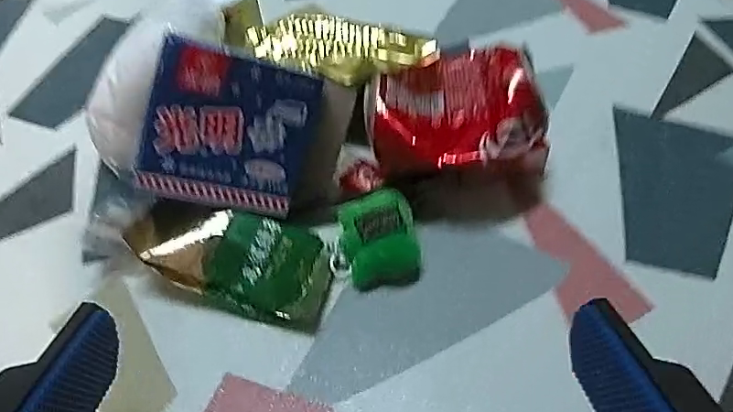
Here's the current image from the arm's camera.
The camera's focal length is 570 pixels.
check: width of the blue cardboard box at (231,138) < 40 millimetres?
no
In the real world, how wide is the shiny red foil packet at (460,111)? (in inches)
~3.9 inches
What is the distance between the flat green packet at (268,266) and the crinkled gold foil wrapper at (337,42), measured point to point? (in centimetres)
~15.3 centimetres
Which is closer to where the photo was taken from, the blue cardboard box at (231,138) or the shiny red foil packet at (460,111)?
the blue cardboard box
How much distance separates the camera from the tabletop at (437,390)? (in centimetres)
~24.4 centimetres
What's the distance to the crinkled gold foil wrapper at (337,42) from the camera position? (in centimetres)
~35.5 centimetres
